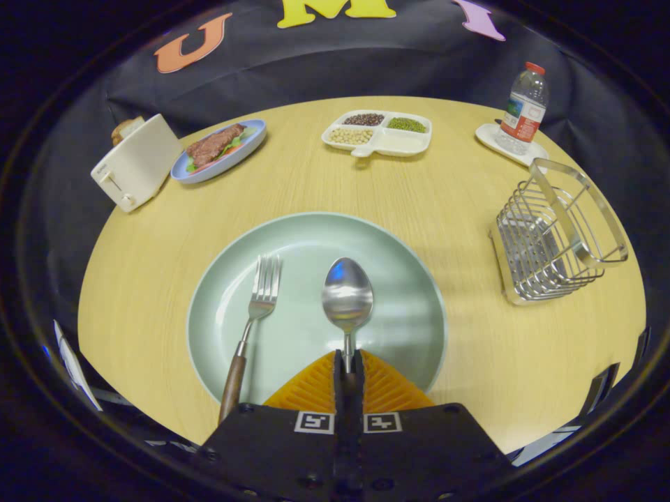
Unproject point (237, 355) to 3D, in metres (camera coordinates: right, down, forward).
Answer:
(-0.073, 0.086, 0.135)

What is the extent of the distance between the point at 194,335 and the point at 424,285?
0.191 m

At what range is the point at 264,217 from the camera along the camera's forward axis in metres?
0.239

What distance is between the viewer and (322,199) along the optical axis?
0.795 ft

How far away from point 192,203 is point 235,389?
0.287m

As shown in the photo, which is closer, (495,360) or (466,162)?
(495,360)

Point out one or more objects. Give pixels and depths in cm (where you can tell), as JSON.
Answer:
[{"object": "white toaster", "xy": [135, 162]}, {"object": "pale green plate", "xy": [406, 307], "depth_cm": 15.3}, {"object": "spoon", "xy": [347, 296], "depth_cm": 15.5}, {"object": "water bottle", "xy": [523, 109]}, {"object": "wire cutlery holder", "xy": [555, 233]}, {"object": "fork", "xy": [262, 296], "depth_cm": 17.7}]

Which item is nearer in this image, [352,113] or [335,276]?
[335,276]

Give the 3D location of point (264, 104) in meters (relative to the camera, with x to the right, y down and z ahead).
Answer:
(-0.246, -0.547, 0.548)

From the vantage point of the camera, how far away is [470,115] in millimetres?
360

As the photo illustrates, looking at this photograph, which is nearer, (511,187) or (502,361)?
(502,361)

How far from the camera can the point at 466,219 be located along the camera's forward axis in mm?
204

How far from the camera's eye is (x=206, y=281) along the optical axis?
0.173 meters

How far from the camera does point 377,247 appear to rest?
0.176 meters

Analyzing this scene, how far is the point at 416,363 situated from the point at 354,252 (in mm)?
110

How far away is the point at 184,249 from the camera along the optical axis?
0.762ft

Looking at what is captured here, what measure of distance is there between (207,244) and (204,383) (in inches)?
6.75

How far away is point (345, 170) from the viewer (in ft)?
0.878
